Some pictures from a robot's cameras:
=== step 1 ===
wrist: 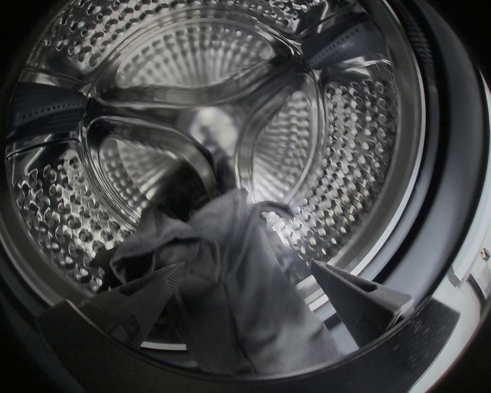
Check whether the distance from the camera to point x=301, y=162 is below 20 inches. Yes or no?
yes
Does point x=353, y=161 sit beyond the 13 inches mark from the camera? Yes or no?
no
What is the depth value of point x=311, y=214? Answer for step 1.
10.1 inches
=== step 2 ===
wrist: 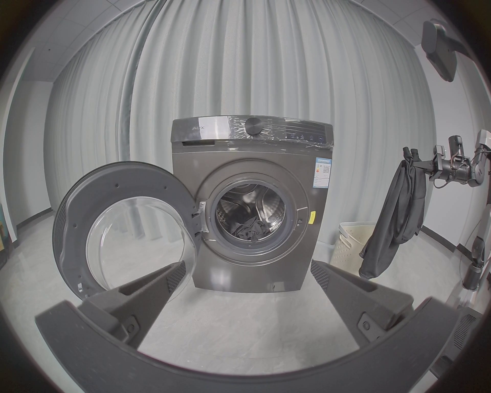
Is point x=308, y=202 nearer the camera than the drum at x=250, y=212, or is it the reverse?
point x=308, y=202
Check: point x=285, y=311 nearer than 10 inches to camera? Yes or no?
no
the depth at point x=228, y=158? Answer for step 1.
8.6 inches
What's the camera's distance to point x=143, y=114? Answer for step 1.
6.1 inches
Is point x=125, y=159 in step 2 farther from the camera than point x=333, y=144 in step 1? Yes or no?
yes
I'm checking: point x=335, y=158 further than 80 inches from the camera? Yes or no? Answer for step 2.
no
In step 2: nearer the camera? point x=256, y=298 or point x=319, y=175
point x=319, y=175
